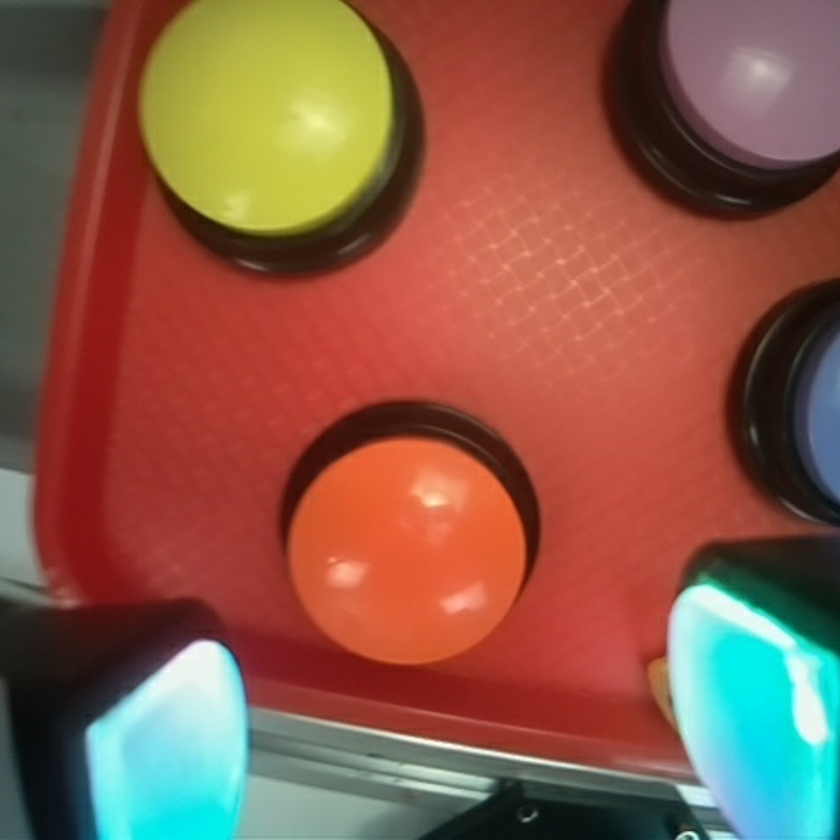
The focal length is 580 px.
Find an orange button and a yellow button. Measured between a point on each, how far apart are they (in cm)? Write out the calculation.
Orange button: at (408, 541), depth ≈ 16.2 cm
Yellow button: at (268, 97), depth ≈ 14.7 cm
Difference across the image ≈ 12.4 cm
Depth difference = 16.2 − 14.7 = 1.5 cm
Distance = √(difference across the image² + depth difference²) = √(12.4² + 1.5²) = 12.5 cm
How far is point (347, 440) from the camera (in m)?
0.170
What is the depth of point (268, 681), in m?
0.190
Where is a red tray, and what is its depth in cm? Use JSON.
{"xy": [548, 298], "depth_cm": 19.0}
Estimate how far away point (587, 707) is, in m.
0.207
